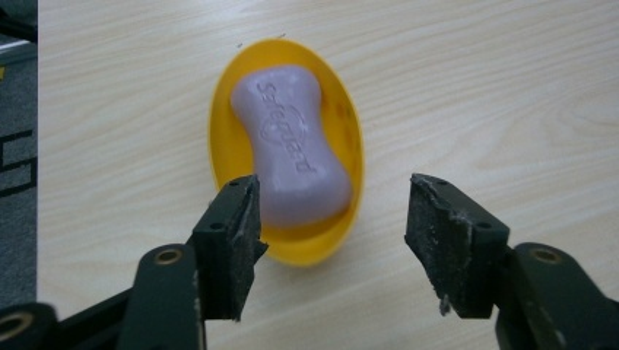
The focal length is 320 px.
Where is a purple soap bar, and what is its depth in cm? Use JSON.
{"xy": [305, 193], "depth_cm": 15.6}
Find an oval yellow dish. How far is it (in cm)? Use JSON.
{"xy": [304, 244], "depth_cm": 16.9}
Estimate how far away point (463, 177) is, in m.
0.209
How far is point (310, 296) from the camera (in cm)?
18.3
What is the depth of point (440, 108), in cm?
22.7
